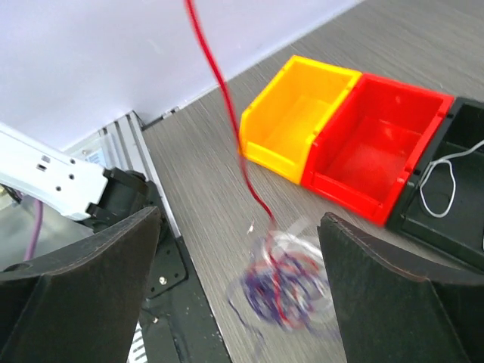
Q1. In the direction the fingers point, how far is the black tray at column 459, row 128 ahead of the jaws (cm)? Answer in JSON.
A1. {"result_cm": 21.5}

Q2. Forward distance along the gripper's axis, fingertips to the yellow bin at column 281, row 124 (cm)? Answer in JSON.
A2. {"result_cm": 32.1}

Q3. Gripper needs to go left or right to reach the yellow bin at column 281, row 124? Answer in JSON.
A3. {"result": "right"}

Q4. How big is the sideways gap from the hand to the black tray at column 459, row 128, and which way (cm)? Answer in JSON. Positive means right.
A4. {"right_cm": 28.1}

